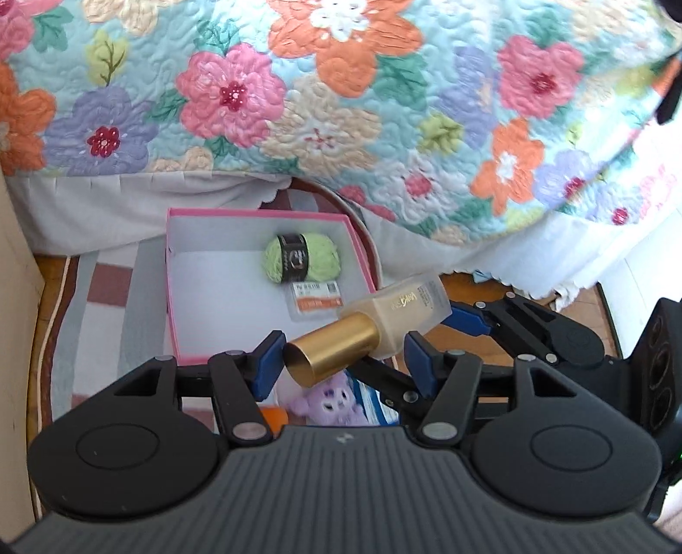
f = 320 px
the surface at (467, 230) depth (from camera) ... 51.9cm.
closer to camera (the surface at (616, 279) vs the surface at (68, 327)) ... The surface at (68, 327).
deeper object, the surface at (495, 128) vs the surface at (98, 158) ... The surface at (495, 128).
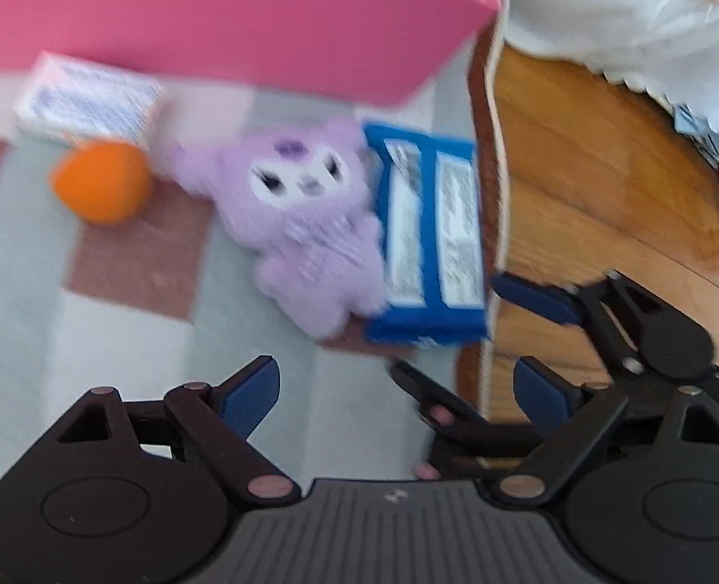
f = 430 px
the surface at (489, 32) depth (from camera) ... 31.0cm.
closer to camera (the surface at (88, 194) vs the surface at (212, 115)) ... The surface at (88, 194).
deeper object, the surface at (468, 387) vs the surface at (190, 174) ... The surface at (468, 387).
